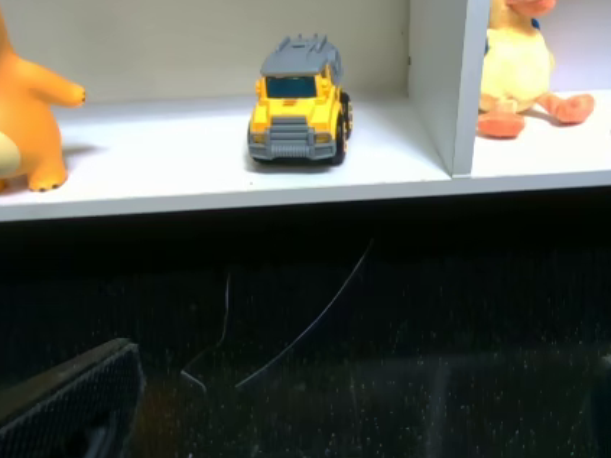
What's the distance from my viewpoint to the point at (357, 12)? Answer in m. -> 0.416 metres
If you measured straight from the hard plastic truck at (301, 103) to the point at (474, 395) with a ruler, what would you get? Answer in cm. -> 20.4 centimetres
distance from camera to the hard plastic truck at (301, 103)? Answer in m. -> 0.294 metres
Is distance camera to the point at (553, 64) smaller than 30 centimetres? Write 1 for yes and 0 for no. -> 0
